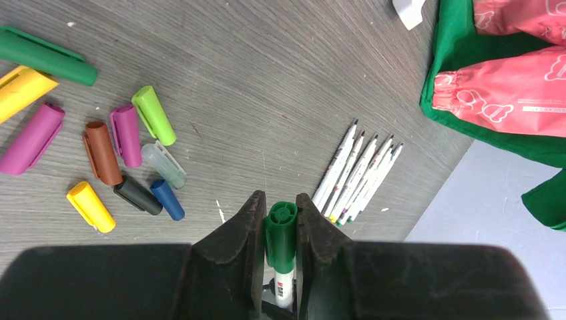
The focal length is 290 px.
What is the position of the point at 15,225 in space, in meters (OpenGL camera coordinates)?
(-0.160, -0.038, -0.172)

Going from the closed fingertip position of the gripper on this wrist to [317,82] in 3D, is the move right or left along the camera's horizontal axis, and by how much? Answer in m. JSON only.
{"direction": "right", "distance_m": 0.035}

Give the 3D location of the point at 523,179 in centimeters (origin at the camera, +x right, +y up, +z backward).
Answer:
(56.7, -4.0, -67.1)

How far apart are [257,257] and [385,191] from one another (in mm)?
469

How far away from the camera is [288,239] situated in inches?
4.75

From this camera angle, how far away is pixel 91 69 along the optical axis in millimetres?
151

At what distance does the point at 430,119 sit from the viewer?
47.1 centimetres

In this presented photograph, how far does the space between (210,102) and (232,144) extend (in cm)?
4.5

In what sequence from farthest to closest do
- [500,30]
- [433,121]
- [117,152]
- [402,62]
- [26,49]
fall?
[433,121] > [500,30] > [402,62] > [117,152] > [26,49]

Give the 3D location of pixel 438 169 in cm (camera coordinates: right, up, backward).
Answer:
(35.9, -1.8, -66.1)

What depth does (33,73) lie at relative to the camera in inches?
5.32

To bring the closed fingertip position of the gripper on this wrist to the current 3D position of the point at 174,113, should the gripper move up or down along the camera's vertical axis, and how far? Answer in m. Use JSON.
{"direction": "up", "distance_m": 0.052}

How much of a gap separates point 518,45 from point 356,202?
0.31 m

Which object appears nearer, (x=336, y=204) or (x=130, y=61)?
(x=130, y=61)

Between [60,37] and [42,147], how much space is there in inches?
2.30

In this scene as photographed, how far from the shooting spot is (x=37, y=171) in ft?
0.54

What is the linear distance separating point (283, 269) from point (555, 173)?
794 millimetres

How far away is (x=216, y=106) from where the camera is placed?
217 mm

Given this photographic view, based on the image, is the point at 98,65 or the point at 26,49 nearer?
the point at 26,49

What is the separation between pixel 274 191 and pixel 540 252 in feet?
2.22

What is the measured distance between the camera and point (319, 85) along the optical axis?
27.6 centimetres

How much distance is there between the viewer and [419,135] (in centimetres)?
49.2

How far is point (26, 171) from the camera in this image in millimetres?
162

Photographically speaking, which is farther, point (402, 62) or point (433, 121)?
point (433, 121)

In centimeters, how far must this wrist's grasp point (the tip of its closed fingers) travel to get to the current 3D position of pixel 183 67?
10.8

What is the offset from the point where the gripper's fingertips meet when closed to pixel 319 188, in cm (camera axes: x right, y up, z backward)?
(4.9, -1.5, -21.3)

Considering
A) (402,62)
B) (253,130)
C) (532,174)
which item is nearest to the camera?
(253,130)
